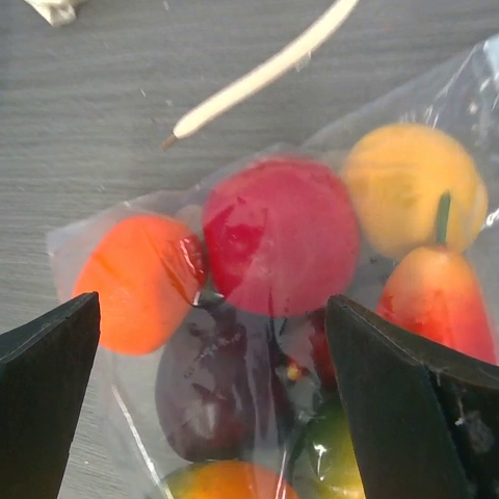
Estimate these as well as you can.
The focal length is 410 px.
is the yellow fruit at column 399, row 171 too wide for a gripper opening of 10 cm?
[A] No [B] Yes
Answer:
A
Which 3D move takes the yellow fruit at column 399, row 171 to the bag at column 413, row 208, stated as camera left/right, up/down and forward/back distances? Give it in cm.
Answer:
right: 0.4 cm, down: 1.6 cm, back: 0.4 cm
